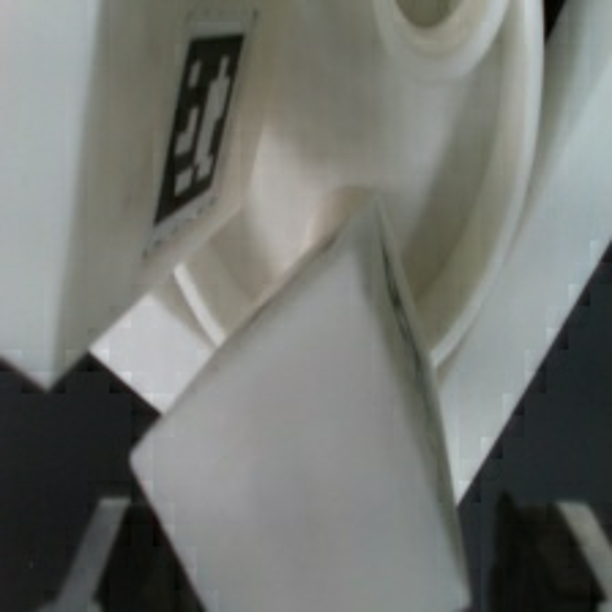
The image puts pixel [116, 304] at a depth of 0.070 m.
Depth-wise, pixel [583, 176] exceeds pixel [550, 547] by 0.039 m.
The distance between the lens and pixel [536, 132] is 0.109 m.
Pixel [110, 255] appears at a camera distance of 0.064 m.
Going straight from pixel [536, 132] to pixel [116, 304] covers 0.099 m.
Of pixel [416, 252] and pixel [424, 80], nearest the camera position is pixel [424, 80].
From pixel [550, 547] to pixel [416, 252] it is 0.075 m.
